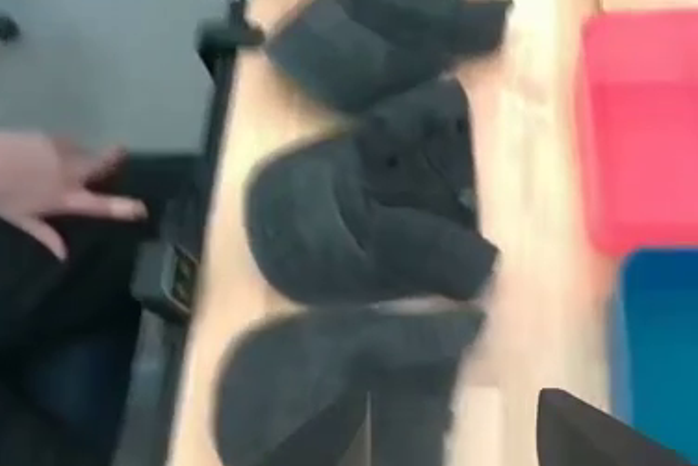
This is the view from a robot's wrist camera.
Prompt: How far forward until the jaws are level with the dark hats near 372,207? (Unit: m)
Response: 0.337 m ahead.

